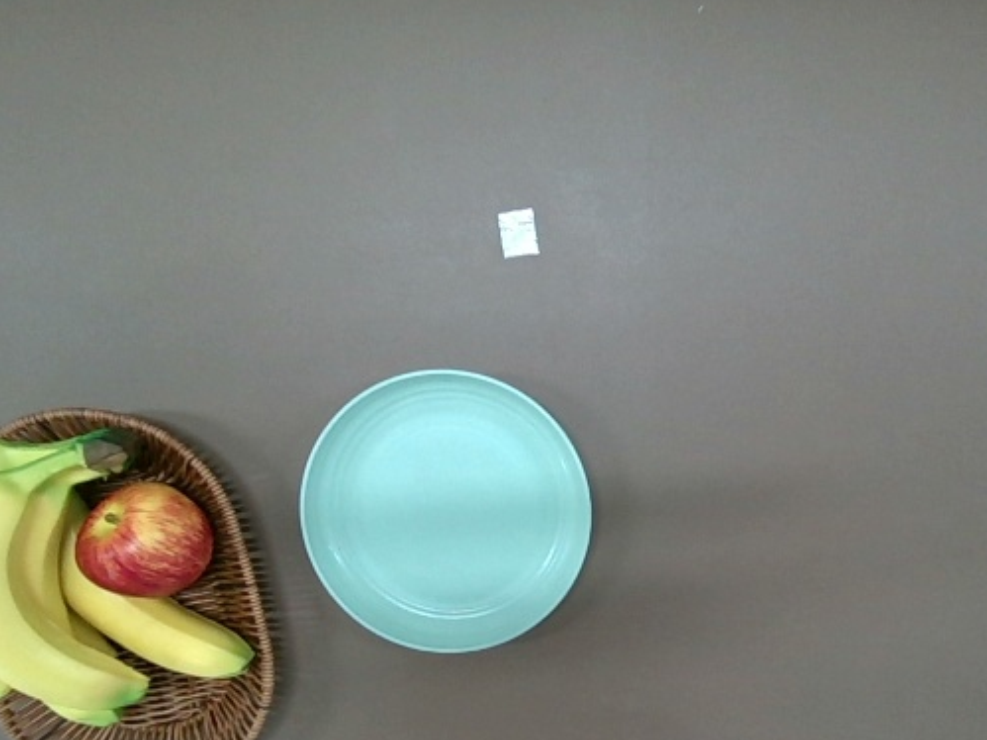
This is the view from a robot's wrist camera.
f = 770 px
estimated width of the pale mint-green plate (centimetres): 19.9
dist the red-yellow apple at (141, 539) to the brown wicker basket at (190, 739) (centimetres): 17.5
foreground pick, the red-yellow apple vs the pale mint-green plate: red-yellow apple
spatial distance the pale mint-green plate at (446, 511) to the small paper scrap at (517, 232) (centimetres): 19.9
